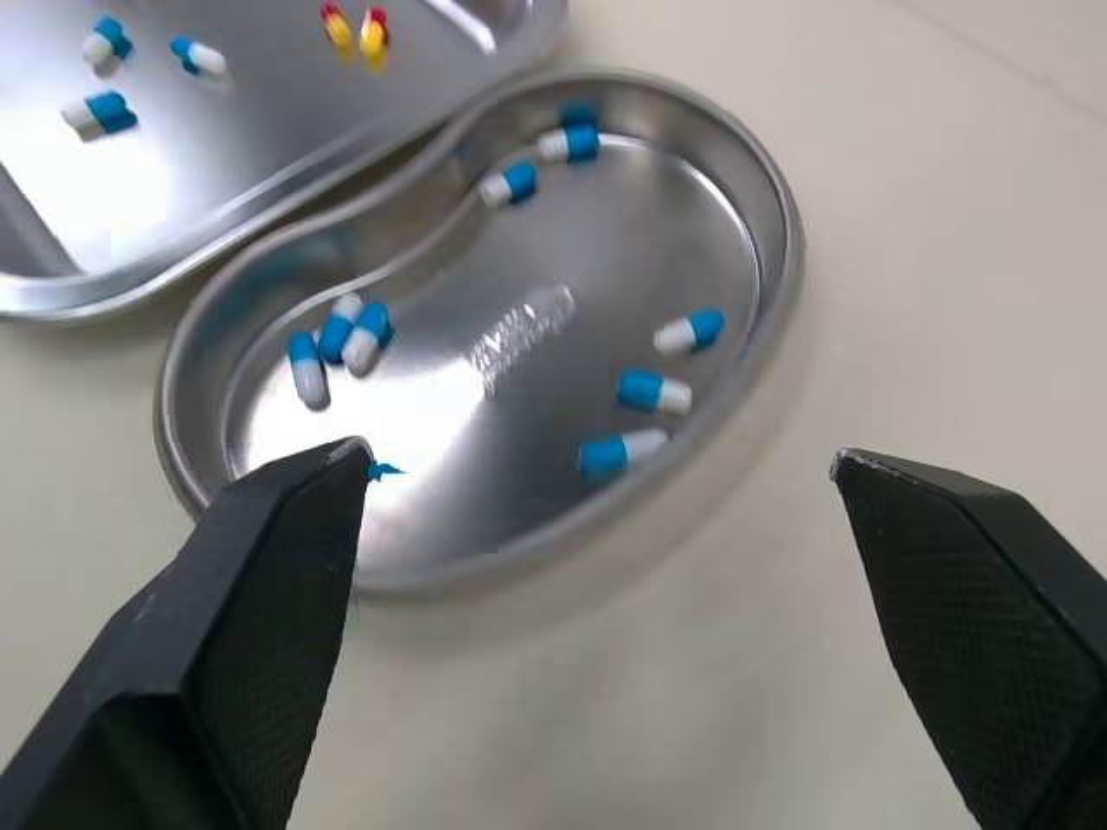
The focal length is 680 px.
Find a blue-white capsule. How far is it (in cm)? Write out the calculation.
Position in the image: (371, 336)
Opposite edges: (351, 371), (386, 306)
Apparent size = √((386 − 351)² + (371 − 306)²) = 74 px
Physical size ≈ 2.1 cm
Distance from the camera = focal length × physical size ÷ apparent size = 680 × 2.1 ÷ 74 = 19.3 cm
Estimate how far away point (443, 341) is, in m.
0.192
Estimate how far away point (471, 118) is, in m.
0.199
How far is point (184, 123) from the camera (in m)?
0.233
